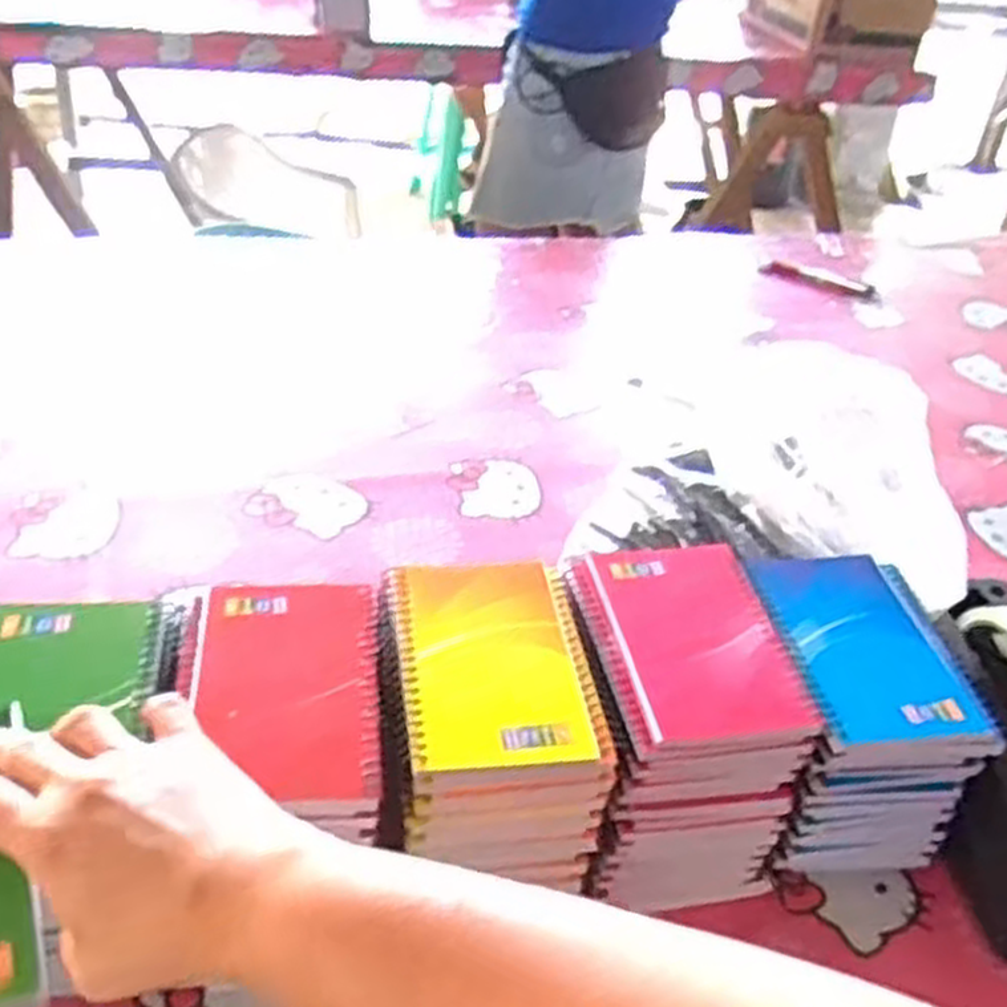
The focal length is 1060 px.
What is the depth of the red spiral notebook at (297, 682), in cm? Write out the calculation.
Edge pixels: (285, 586), (285, 805)
Real span: about 10.1 cm
Span in pixels = 805 - 586 = 219 px
Distance from the camera = focal length * real span / span in pixels = 1060 * 10.1 / 219 = 48.9 cm
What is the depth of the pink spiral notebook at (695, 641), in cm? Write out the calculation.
Edge pixels: (655, 550), (734, 750)
Real span: about 10.9 cm
Span in pixels = sqrt((734 - 655)^2 + (750 - 550)^2) = 215 px
Distance from the camera = focal length * real span / span in pixels = 1060 * 10.9 / 215 = 53.7 cm
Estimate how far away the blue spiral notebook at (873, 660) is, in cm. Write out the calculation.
Edge pixels: (745, 561), (998, 752)
Real span: about 16.6 cm
Span in pixels = sqrt((998 - 745)^2 + (752 - 561)^2) = 317 px
Distance from the camera = focal length * real span / span in pixels = 1060 * 16.6 / 317 = 55.5 cm
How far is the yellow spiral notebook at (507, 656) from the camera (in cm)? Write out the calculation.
Edge pixels: (400, 671), (588, 671)
Real span: about 9.0 cm
Span in pixels = 588 - 400 = 188 px
Distance from the camera = focal length * real span / span in pixels = 1060 * 9.0 / 188 = 50.7 cm
